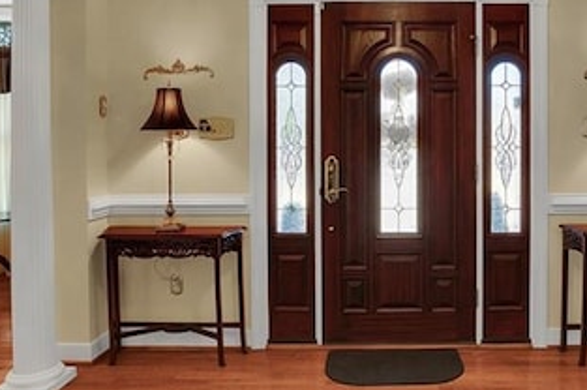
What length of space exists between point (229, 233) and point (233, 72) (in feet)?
3.61

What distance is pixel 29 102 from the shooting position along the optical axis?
12.2 ft

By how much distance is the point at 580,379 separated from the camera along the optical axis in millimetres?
3533

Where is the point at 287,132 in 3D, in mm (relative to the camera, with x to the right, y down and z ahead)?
(-24, -448, 4290)

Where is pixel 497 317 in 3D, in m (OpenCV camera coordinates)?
(1.43, 0.86, 4.13)

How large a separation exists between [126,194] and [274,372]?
1584 mm

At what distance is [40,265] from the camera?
3.85m

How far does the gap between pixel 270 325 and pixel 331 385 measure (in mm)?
822

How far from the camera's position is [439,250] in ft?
13.7

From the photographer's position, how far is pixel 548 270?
401cm

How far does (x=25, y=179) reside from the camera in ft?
12.3

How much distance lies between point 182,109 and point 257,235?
99 cm

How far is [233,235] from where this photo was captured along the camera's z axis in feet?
13.4

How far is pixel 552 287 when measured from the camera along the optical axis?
13.2 feet

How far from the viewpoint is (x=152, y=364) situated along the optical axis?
4.19 meters

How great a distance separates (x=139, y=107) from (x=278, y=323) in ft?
5.82

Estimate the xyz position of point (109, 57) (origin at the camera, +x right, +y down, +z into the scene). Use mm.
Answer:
(-1227, -953, 4317)

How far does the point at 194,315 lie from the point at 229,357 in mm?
394
